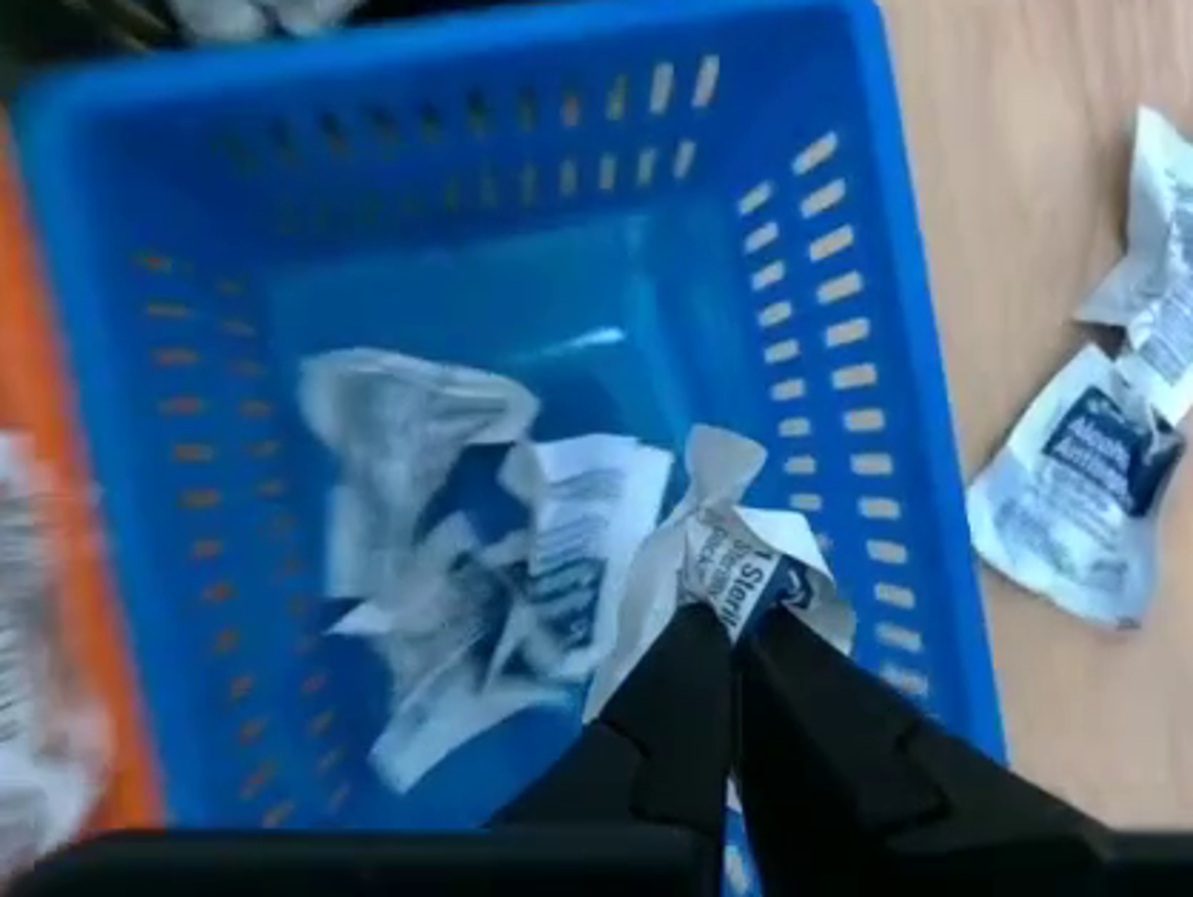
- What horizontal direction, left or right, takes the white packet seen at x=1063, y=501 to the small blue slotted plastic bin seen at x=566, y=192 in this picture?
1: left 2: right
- 1: left
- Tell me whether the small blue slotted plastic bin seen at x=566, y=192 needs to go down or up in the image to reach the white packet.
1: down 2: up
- 1: down
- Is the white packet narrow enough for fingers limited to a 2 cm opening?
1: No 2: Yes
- 1: No
